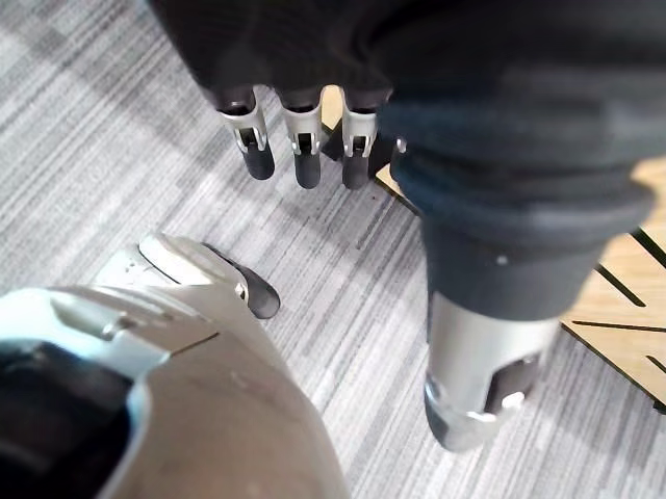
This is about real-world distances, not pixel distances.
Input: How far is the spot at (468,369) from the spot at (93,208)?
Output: 24.0 inches.
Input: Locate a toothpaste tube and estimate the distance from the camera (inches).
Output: I can't find the toothpaste tube in this picture.
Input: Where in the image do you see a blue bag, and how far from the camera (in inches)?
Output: This photo doesn't show any blue bag.
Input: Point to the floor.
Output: (116,156)
